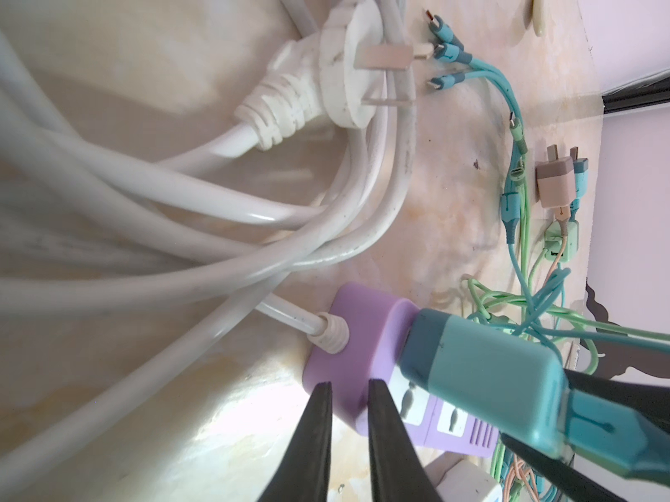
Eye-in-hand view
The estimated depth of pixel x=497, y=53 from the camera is 21cm.
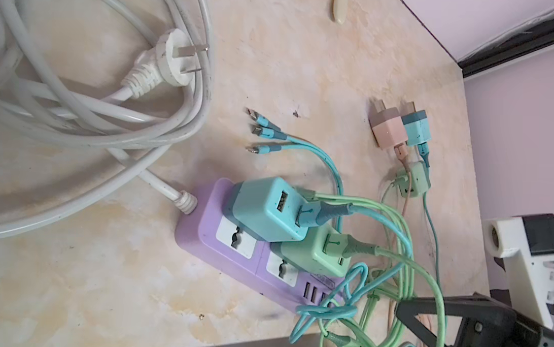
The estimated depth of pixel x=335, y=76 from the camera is 43cm.
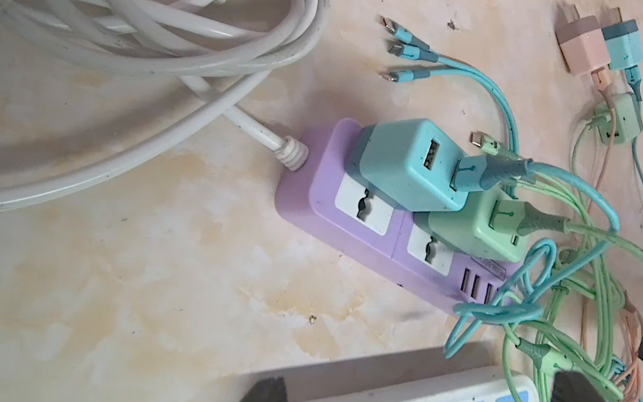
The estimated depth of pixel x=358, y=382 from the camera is 27cm.
